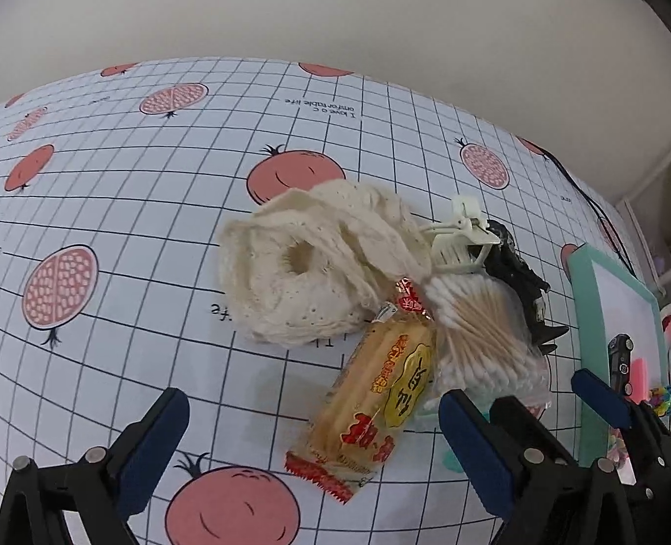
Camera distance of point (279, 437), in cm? 13.0 cm
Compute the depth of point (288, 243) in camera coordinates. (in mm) 150 mm
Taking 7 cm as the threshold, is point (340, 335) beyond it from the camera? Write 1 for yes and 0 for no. 1
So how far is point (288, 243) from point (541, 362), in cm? 15.6 cm
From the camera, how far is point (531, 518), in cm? 3.9 cm
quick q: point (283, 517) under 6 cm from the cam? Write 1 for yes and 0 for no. 0
